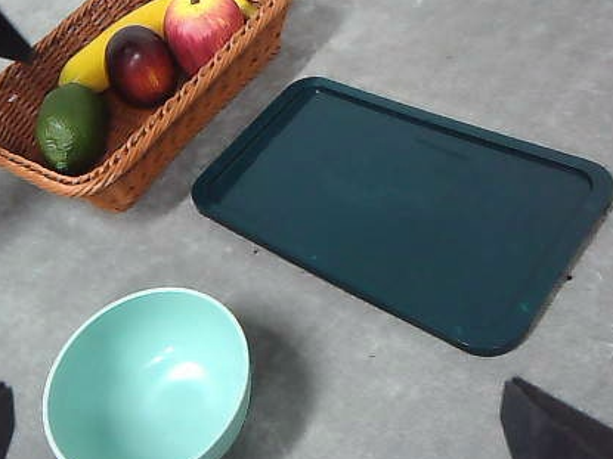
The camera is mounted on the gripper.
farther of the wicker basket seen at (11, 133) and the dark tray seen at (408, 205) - The wicker basket.
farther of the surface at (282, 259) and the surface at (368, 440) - The surface at (282, 259).
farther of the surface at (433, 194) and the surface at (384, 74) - The surface at (384, 74).
